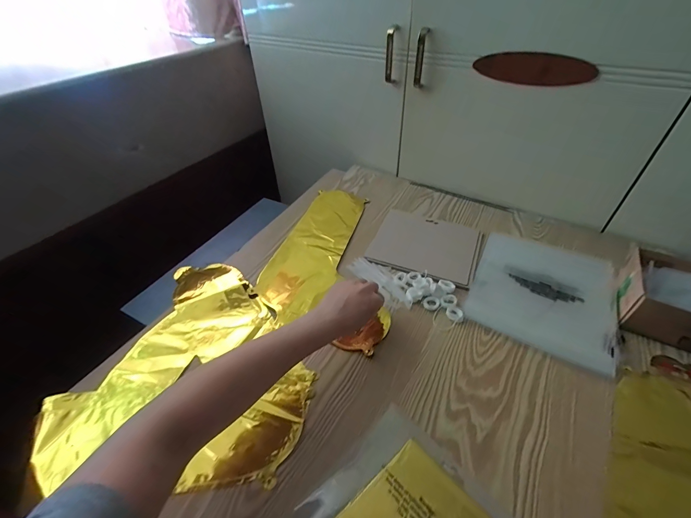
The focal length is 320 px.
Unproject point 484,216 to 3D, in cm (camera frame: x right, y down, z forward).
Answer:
(31.0, -9.5, 71.4)

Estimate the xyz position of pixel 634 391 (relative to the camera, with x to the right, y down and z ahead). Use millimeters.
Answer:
(385, 177, 425)

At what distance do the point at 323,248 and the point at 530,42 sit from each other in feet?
1.833

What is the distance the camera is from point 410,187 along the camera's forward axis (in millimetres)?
795

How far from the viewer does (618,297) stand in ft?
1.695

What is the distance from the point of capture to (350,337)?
0.486m

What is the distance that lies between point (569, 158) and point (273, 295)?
0.627 m

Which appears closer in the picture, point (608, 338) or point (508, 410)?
point (508, 410)

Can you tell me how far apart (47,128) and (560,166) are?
42.03 inches

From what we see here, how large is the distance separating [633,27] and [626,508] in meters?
0.708

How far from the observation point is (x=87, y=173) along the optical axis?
82.0 cm

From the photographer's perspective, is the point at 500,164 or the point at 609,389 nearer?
the point at 609,389

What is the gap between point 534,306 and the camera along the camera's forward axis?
524 mm

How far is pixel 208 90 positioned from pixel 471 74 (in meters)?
0.827

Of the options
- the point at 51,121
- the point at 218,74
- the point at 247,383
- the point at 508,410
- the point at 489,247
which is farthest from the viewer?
the point at 218,74

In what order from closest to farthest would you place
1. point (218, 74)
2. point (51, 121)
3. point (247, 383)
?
point (247, 383)
point (51, 121)
point (218, 74)

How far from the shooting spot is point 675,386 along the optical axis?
42.7 centimetres

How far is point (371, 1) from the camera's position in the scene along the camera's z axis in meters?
1.663

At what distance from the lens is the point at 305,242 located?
64.3 centimetres

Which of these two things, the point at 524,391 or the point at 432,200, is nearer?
the point at 524,391

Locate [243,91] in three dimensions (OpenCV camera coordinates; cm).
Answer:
(-36.8, -60.2, 115.4)

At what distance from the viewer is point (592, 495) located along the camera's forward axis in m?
0.346

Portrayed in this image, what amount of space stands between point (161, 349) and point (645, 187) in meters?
0.889
